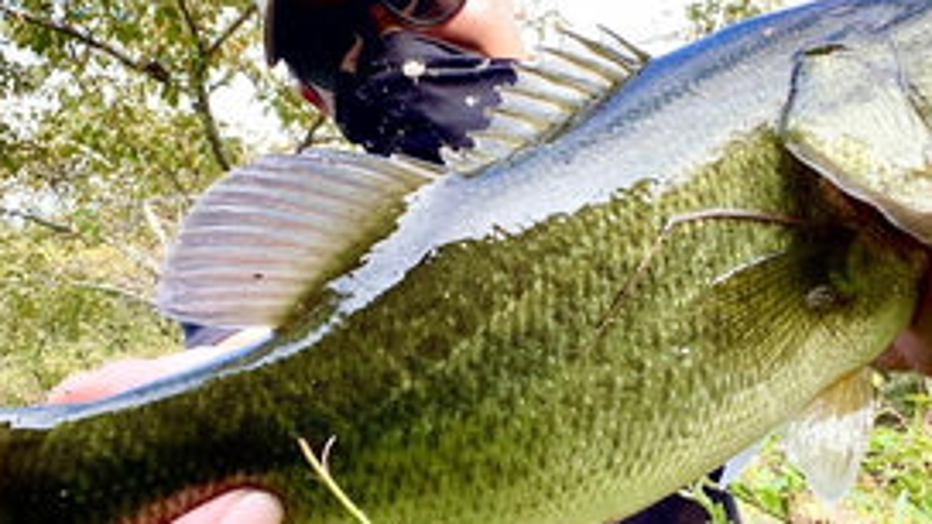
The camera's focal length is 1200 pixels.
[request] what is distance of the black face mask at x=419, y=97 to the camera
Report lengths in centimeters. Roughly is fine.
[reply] Its depth is about 65 centimeters.
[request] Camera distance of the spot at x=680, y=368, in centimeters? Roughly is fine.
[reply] Roughly 32 centimeters from the viewpoint.
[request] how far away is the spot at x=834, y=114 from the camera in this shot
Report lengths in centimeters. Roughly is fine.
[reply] 32 centimeters from the camera.
